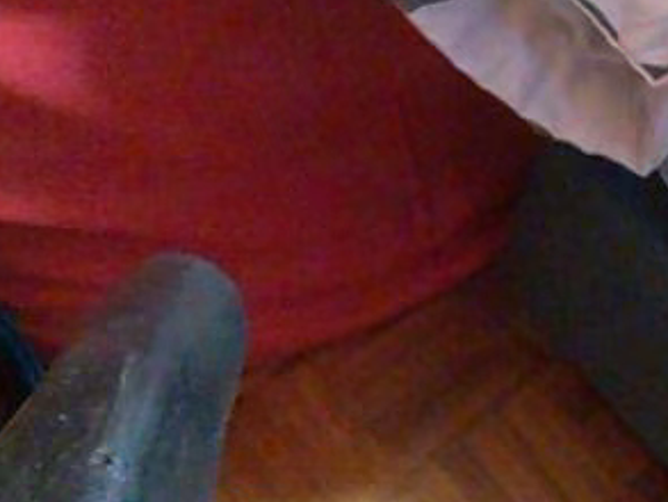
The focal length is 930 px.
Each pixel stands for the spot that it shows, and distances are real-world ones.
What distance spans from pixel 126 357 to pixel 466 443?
23.74 inches

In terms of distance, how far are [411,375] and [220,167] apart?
0.880ft

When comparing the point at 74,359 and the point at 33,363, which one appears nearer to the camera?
the point at 74,359

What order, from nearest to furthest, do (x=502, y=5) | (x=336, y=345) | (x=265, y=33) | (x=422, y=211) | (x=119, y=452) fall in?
(x=119, y=452)
(x=502, y=5)
(x=265, y=33)
(x=422, y=211)
(x=336, y=345)

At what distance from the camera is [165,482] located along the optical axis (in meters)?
0.07

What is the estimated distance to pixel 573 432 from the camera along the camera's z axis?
0.66 metres

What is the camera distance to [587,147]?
0.41 metres

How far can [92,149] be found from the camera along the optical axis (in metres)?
0.43

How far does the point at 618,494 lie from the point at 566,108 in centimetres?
34.7

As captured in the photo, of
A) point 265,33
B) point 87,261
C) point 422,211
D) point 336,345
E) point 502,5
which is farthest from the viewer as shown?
point 336,345

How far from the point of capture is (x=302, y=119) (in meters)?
0.47

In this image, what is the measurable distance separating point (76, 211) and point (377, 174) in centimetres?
17.3

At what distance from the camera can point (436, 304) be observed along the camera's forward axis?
697 mm

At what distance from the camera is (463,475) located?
645 mm

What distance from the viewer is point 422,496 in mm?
639

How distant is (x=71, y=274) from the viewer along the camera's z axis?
0.50 meters

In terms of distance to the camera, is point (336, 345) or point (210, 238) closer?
point (210, 238)

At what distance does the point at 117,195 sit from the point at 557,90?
8.55 inches

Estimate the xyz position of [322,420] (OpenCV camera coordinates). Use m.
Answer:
(-0.009, 0.122, 0.661)

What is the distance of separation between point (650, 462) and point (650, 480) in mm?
13

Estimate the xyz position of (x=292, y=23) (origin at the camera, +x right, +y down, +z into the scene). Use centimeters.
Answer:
(-1.9, -10.4, 42.6)

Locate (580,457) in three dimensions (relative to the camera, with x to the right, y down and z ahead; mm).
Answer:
(177, 150, 650)

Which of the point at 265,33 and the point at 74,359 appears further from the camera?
the point at 265,33
